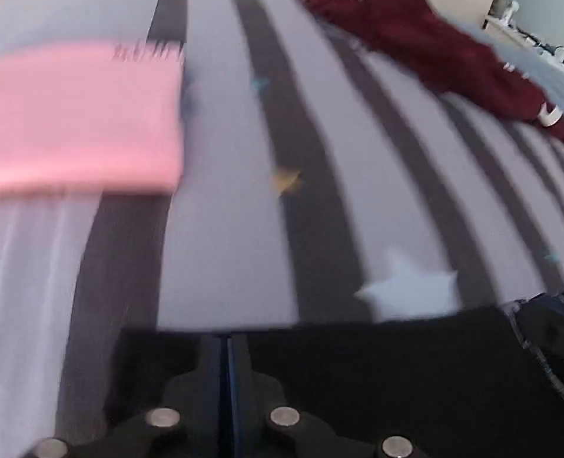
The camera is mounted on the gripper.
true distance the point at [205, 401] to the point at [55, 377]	0.08 m.
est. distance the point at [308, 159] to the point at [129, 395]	0.17 m.
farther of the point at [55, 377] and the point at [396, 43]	The point at [396, 43].
